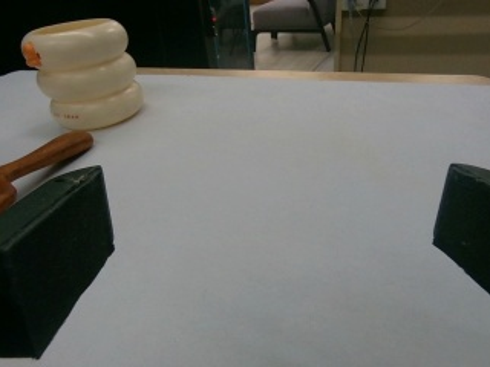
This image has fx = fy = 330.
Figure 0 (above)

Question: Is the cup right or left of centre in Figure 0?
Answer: Left

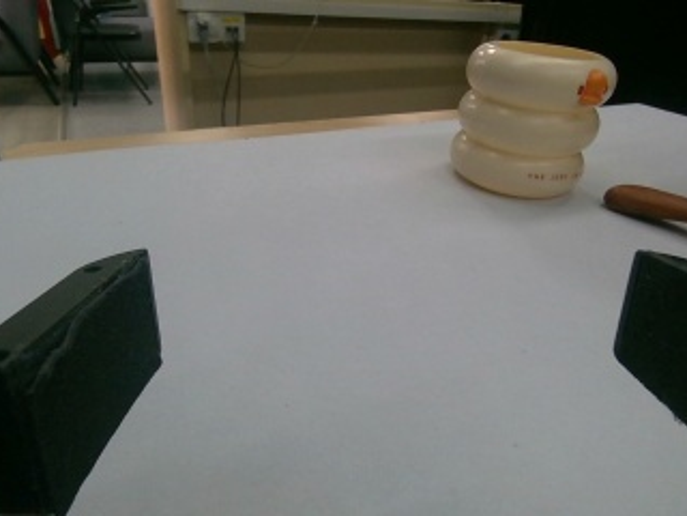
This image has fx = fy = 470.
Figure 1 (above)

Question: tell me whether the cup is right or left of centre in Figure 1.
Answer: Right

